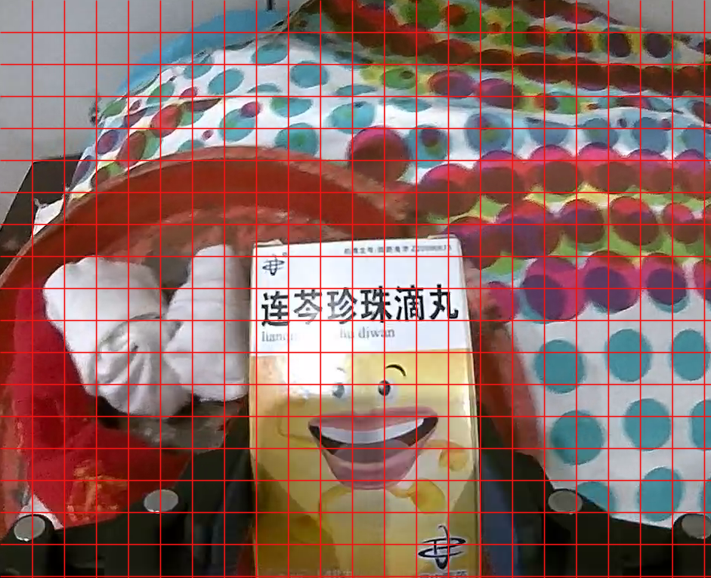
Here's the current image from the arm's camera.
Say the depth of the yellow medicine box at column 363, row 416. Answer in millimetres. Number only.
102
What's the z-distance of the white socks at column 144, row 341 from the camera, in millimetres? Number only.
180
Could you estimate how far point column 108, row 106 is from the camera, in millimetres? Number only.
307
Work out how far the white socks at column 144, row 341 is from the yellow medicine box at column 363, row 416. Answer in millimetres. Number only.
119
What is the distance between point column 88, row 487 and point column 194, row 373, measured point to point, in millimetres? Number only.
66
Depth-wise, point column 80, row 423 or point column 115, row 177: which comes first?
point column 80, row 423
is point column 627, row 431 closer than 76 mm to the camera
no
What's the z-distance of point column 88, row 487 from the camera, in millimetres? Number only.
147
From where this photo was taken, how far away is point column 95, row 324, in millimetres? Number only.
176
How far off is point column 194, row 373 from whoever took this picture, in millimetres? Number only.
179
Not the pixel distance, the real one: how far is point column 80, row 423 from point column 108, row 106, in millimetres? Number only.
247
